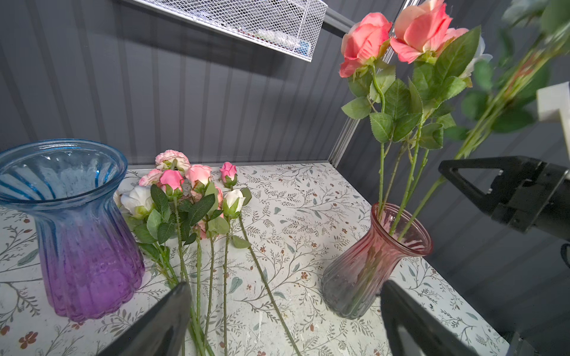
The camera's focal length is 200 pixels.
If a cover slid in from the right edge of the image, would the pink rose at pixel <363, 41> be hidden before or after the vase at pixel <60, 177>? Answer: before
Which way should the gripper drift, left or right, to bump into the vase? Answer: left
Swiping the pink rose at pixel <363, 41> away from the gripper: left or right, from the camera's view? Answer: right
